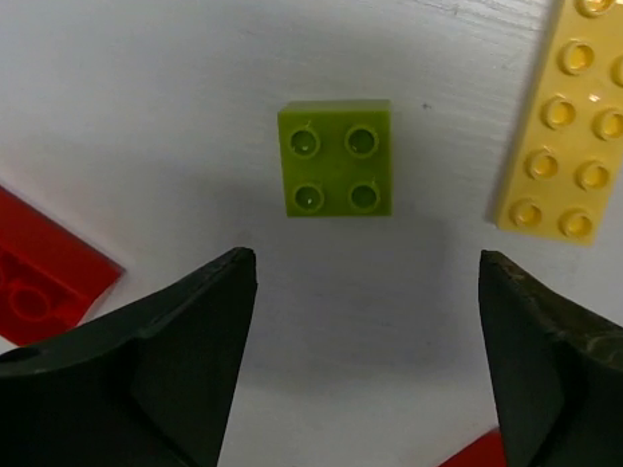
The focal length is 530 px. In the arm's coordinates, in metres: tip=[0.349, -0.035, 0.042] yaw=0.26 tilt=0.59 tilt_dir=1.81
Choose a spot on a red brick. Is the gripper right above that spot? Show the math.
Red brick: at (19, 265)
Going straight down, the gripper lands at: (367, 226)
Error right in the picture ≈ -0.109 m
Error up in the picture ≈ -0.006 m
Picture right, in the arm's axes = (cos(yaw), sin(yaw)) = (cos(0.26), sin(0.26)) = (0.966, 0.257)
Picture up, in the arm's axes = (-sin(yaw), cos(yaw)) = (-0.257, 0.966)
Move = error right × picture right + error up × picture up = -0.109 × (0.966, 0.257) + (-0.006) × (-0.257, 0.966) = (-0.104, -0.034) m
Goal = tip + move = (0.349, -0.035) + (-0.104, -0.034) = (0.245, -0.069) m
Distance to move = √((-0.104)² + (-0.034)²) = 0.109 m
Lined up (within 0.02 m)? 0.109 ≥ 0.02, so no
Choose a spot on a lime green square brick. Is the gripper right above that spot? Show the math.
Lime green square brick: at (336, 159)
Going straight down, the gripper lands at: (367, 226)
Error right in the picture ≈ -0.008 m
Error up in the picture ≈ 0.028 m
Picture right, in the arm's axes = (cos(yaw), sin(yaw)) = (cos(0.26), sin(0.26)) = (0.966, 0.257)
Picture up, in the arm's axes = (-sin(yaw), cos(yaw)) = (-0.257, 0.966)
Move = error right × picture right + error up × picture up = -0.008 × (0.966, 0.257) + 0.028 × (-0.257, 0.966) = (-0.015, 0.025) m
Goal = tip + move = (0.349, -0.035) + (-0.015, 0.025) = (0.334, -0.010) m
Distance to move = √((-0.015)² + 0.025²) = 0.029 m
Lined up (within 0.02 m)? 0.029 ≥ 0.02, so no
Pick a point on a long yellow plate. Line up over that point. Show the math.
Long yellow plate: at (600, 70)
Going straight down, the gripper lands at: (367, 226)
Error right in the picture ≈ 0.068 m
Error up in the picture ≈ 0.052 m
Picture right, in the arm's axes = (cos(yaw), sin(yaw)) = (cos(0.26), sin(0.26)) = (0.966, 0.257)
Picture up, in the arm's axes = (-sin(yaw), cos(yaw)) = (-0.257, 0.966)
Move = error right × picture right + error up × picture up = 0.068 × (0.966, 0.257) + 0.052 × (-0.257, 0.966) = (0.052, 0.068) m
Goal = tip + move = (0.349, -0.035) + (0.052, 0.068) = (0.401, 0.033) m
Distance to move = √(0.052² + 0.068²) = 0.086 m
Lined up before moving (within 0.02 m)? 0.086 ≥ 0.02, so no
